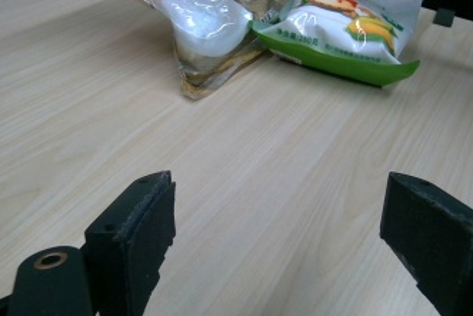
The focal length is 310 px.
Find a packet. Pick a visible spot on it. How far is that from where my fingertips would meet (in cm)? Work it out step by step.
Where the fingertips would meet: pixel (278, 192), depth ≈ 11.4 cm
Packet: pixel (343, 37), depth ≈ 24.9 cm
Ahead = object depth − fingertip depth = 24.9 − 11.4 = 13.5 cm
Right of the fingertips ≈ 6.4 cm
Down from the fingertips ≈ -11.5 cm
Total distance = √(ahead² + right² + down²) = √(13.5² + 6.4² + (-11.5)²) = 18.9 cm
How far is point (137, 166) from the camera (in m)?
0.209
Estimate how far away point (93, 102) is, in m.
0.249
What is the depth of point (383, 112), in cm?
25.5
